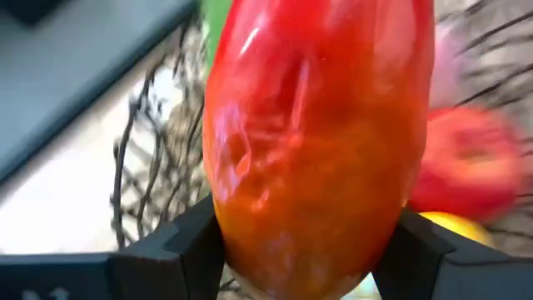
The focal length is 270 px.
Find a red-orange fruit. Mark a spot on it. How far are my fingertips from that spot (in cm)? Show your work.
Where the fingertips would meet: pixel (293, 200), depth ≈ 11.0 cm
Red-orange fruit: pixel (316, 142), depth ≈ 5.9 cm
Forward = object depth - fingertip depth = 5.9 - 11.0 = -5.1 cm
Right of the fingertips ≈ 0.0 cm
Down from the fingertips ≈ -2.1 cm
Total distance = √(forward² + right² + down²) = √((-5.1)² + 0.0² + (-2.1)²) = 5.5 cm
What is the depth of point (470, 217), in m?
0.162
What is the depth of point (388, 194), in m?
0.065
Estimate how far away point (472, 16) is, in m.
0.320
